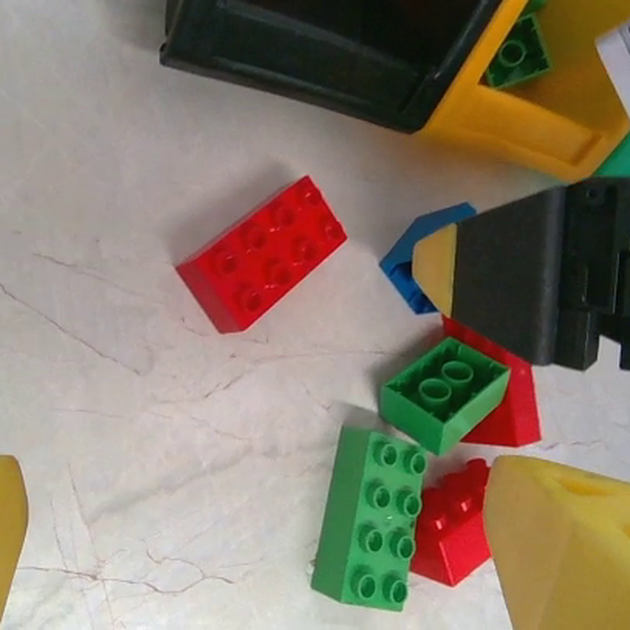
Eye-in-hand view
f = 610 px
Prompt: The small red brick at x=452, y=525 stays where it is. Does the black bin at x=307, y=50 need to be moved left or right to reach it?
Response: right

Prompt: To drag the lone red brick at x=260, y=253 across to the small red brick at x=452, y=525, does it go up or down in the image?
Response: down

Prompt: Moving the small red brick at x=452, y=525 horizontally to reach the lone red brick at x=260, y=253: right or left?
Response: left

Prompt: To bring the lone red brick at x=260, y=253 to the long green brick at x=369, y=517, is the motion to the right or to the left in the image?
Response: right

Prompt: Does the black bin at x=307, y=50 need to move down or up in the image so that it reaches the long green brick at x=369, y=517?
Response: down

